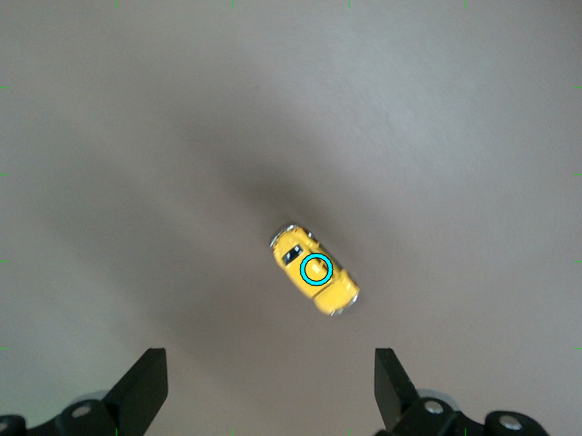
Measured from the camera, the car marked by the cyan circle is 37 centimeters away.
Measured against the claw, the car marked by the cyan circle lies right.
